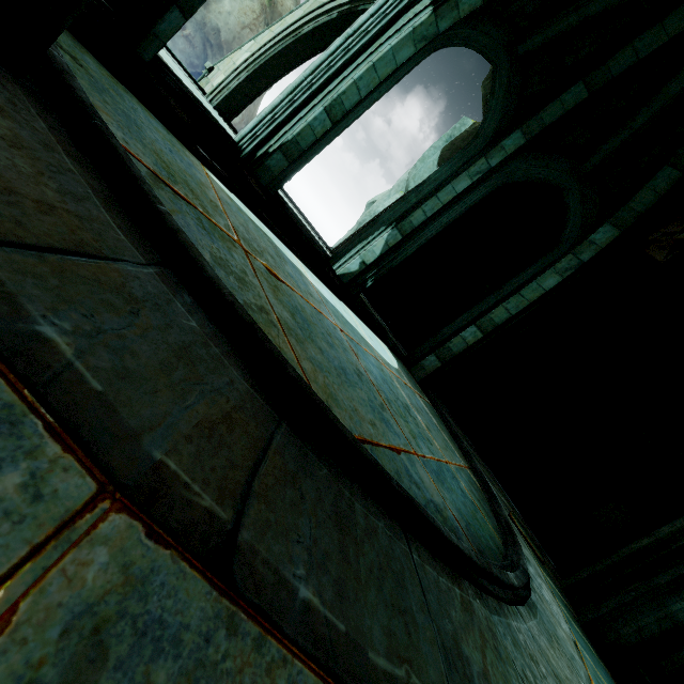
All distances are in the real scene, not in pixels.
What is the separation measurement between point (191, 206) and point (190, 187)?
0.38 meters

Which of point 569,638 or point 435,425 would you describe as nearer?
point 569,638

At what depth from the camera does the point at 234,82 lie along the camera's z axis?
8992 mm

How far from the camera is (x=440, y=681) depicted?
1.01 m

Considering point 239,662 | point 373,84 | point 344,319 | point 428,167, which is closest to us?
point 239,662

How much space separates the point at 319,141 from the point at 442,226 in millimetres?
3772

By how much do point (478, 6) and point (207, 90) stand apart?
7020mm

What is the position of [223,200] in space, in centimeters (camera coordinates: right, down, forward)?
(-106, -128, 308)

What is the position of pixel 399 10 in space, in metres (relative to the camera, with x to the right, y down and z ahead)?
(1.09, -6.35, 6.55)

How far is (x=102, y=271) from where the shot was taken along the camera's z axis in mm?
902

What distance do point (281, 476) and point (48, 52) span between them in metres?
1.93

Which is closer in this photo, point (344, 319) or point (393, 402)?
point (393, 402)

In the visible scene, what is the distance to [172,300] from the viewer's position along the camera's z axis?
111 centimetres

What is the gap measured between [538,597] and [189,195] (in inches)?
179

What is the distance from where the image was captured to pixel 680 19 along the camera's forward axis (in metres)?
5.83

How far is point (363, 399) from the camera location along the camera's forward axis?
2738 millimetres

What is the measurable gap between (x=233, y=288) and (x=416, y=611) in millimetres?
1624

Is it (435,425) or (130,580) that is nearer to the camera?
(130,580)

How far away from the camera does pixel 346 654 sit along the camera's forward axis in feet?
2.53

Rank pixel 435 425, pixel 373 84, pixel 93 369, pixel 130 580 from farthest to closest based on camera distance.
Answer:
pixel 373 84 > pixel 435 425 > pixel 93 369 > pixel 130 580

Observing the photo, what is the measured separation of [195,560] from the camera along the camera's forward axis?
0.61m

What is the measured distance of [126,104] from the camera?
2.40 meters

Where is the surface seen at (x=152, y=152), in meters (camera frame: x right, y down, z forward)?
(-1.21, -1.21, 2.19)
